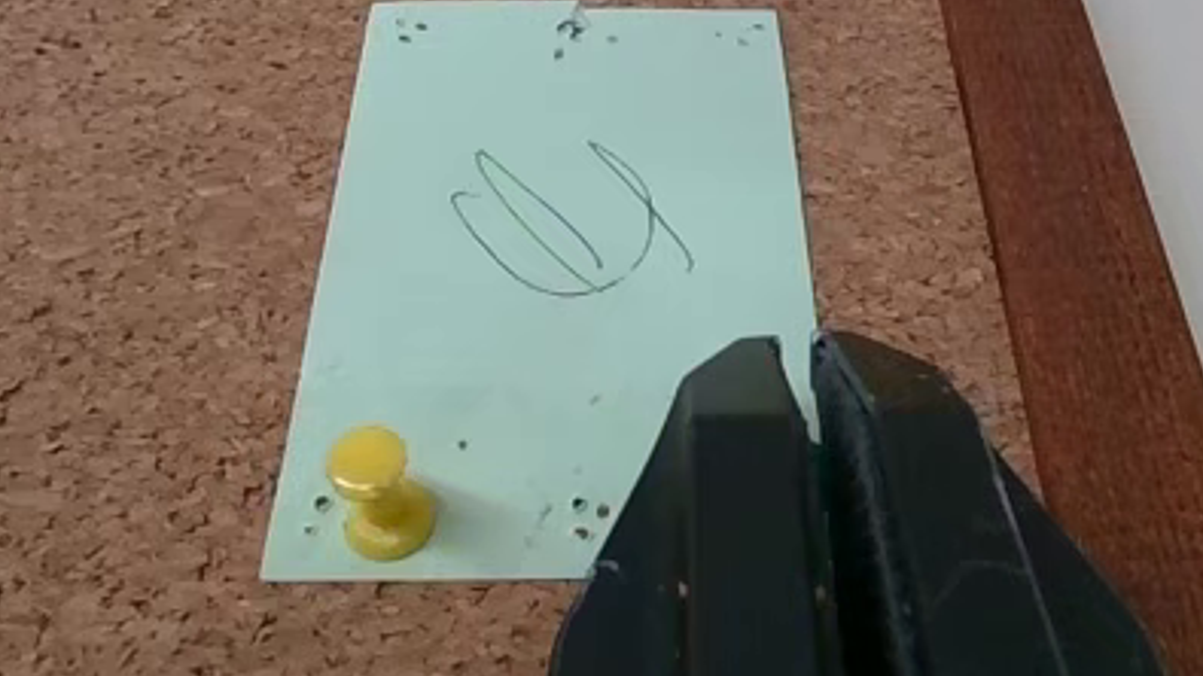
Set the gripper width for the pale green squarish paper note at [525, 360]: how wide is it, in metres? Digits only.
0.050

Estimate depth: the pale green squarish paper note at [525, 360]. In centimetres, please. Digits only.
11.6

